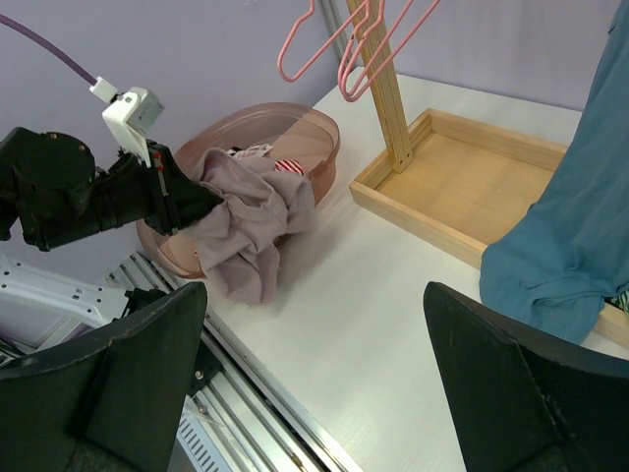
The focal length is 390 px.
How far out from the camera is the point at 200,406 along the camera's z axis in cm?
60.6

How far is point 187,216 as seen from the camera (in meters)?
0.453

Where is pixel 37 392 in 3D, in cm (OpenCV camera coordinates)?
(-4.4, 2.4, 6.0)

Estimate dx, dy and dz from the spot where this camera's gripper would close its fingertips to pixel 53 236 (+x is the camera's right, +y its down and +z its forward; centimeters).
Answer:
(-24.9, -2.3, 21.1)

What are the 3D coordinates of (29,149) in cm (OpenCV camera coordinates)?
(-23.0, -7.2, 30.3)

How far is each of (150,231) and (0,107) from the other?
0.990 feet

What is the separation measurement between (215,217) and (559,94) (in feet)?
2.164

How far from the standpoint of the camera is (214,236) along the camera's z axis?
0.506 metres

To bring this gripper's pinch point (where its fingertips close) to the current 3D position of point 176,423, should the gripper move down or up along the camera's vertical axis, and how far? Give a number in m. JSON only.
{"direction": "down", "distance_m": 0.038}

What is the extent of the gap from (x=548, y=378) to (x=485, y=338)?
2.6 cm

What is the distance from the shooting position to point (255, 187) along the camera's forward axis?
49.2cm

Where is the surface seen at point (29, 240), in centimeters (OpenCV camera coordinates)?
(-27.2, 0.0, 35.9)

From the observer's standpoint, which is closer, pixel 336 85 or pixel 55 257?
pixel 55 257

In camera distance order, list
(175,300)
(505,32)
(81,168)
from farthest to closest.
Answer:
(505,32)
(81,168)
(175,300)

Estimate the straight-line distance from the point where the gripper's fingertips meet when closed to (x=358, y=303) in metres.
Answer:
0.482

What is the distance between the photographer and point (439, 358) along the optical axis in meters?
0.132

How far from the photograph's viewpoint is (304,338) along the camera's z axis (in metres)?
0.615

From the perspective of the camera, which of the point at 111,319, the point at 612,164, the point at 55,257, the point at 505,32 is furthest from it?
the point at 55,257

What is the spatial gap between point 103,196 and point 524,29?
71.2 cm

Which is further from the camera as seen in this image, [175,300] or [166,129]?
[166,129]

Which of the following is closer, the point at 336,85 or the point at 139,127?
the point at 139,127

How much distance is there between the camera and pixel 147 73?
740mm

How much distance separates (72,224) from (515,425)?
39.9 centimetres

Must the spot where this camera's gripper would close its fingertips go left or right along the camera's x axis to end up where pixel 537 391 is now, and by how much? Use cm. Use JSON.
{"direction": "right", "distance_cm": 4.4}

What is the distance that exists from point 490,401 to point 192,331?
9.4 centimetres

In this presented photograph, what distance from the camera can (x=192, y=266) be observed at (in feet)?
2.202

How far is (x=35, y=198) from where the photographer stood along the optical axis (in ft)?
1.048
